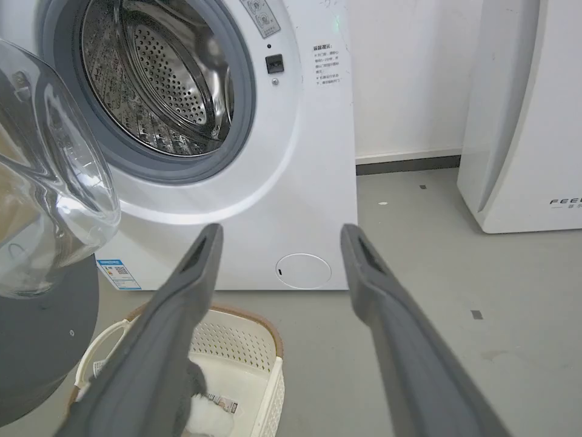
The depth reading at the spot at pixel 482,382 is 49.2 centimetres.
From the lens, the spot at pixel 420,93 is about 85.1 centimetres away.
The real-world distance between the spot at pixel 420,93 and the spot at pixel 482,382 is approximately 71.8 centimetres.
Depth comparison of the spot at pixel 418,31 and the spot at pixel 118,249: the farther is the spot at pixel 418,31.
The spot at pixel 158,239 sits 60.4 centimetres from the camera.
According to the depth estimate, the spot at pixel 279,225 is 54.2 centimetres from the camera.
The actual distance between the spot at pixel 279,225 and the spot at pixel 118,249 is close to 37.6 centimetres.
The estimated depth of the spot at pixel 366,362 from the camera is 54.7 centimetres.
